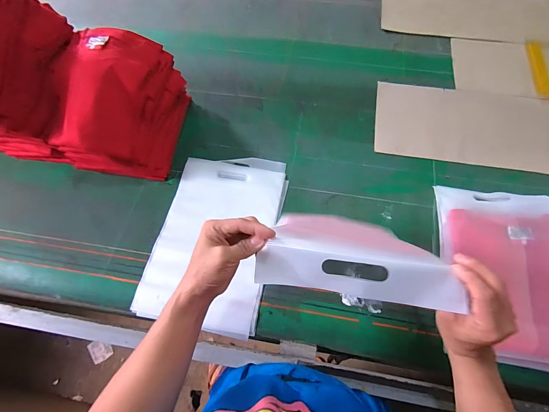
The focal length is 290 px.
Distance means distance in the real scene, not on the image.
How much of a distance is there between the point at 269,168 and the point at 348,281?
1.436ft

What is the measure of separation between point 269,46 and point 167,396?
94.4 centimetres

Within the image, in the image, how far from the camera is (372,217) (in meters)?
0.663

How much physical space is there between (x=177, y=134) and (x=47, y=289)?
0.452 metres

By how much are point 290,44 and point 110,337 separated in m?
0.931

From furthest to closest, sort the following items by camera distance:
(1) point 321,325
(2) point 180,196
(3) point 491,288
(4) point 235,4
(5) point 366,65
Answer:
(4) point 235,4 → (5) point 366,65 → (2) point 180,196 → (1) point 321,325 → (3) point 491,288

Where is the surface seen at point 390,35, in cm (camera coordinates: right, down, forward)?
(37.5, -54.9, 91.8)

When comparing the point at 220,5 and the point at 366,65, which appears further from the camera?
the point at 220,5

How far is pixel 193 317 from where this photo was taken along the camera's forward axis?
0.369 meters

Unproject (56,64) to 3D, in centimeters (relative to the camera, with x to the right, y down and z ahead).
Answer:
(-47.0, -30.6, 64.9)

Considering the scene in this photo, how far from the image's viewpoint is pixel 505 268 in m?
0.536

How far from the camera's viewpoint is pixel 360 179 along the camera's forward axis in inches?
27.53

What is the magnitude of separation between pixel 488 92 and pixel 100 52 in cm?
97.3

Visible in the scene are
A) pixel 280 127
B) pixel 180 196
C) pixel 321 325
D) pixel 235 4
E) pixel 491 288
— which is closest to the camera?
pixel 491 288

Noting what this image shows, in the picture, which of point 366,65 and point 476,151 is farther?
point 366,65

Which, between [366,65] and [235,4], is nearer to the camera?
[366,65]

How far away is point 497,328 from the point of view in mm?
298

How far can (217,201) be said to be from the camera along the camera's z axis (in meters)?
0.693

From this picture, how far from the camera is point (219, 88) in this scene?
84.2 centimetres

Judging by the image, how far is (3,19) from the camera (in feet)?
1.829

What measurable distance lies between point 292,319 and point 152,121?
1.722 ft

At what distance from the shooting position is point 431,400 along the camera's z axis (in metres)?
0.490

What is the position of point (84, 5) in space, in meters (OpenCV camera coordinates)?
(-0.622, -0.656, 0.983)
